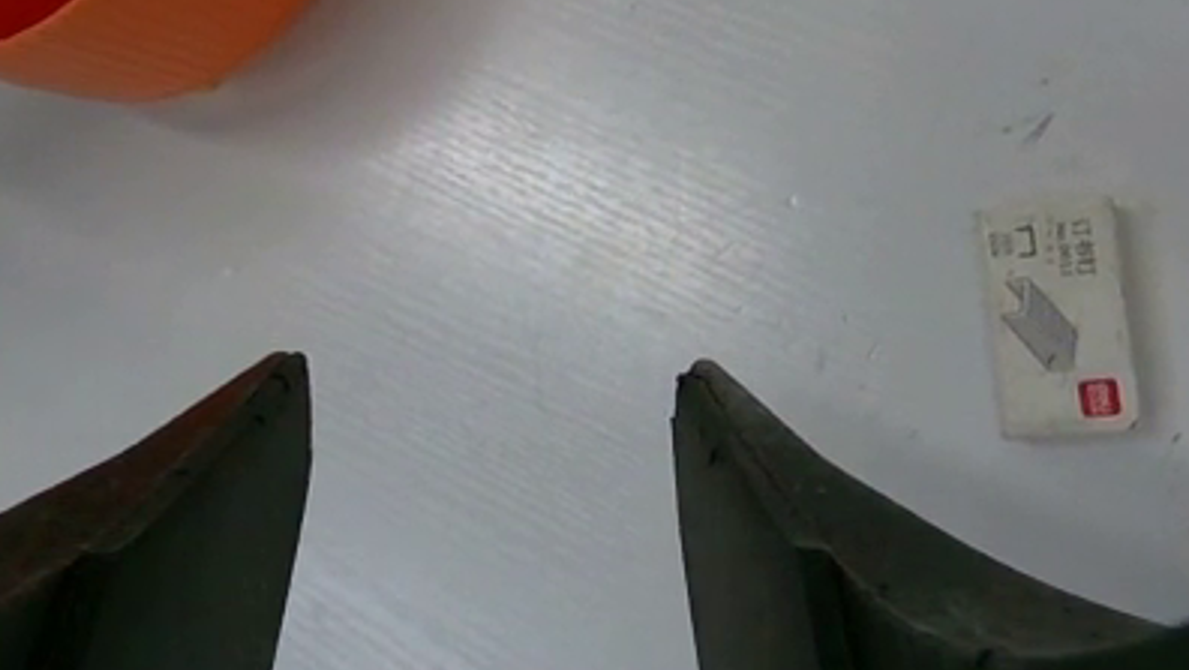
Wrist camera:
For the white eraser, the width is 1.2 in.
Judging from the image, the white eraser is about 2.1 in long.
